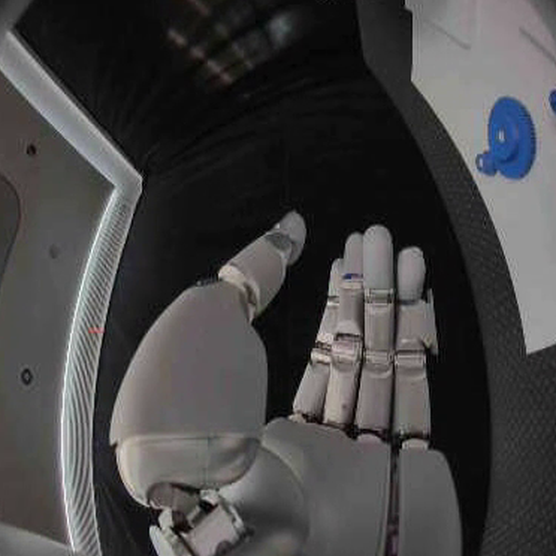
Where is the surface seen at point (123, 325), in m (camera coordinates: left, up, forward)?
(0.979, -0.214, 1.048)

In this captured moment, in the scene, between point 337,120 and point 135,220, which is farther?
point 135,220

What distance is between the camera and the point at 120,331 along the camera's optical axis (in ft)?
3.457

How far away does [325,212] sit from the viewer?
64.2 cm

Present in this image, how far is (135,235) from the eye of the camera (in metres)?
1.261

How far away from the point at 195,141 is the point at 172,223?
53.0 centimetres

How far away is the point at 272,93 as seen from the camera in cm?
97.2

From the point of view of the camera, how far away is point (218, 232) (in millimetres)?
843

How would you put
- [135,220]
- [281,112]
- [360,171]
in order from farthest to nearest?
[135,220] → [281,112] → [360,171]

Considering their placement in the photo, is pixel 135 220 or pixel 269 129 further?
pixel 135 220

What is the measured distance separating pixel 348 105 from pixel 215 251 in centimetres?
76.2

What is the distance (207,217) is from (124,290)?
778mm

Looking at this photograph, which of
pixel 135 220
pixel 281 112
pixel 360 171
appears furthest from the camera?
pixel 135 220

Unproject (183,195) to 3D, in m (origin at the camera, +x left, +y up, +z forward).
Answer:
(0.545, 0.392, 1.074)

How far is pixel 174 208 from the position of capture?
42.55 inches

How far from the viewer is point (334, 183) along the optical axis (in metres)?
0.662

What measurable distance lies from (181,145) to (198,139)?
7.06 inches

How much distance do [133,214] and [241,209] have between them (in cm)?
118.6

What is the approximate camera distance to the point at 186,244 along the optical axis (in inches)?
36.54

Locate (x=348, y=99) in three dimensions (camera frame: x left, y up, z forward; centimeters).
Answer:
(-30.6, 64.3, 74.8)

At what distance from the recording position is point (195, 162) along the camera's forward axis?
1.119 m

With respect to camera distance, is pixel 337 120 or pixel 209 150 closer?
pixel 337 120

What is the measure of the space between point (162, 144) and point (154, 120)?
18.5 centimetres
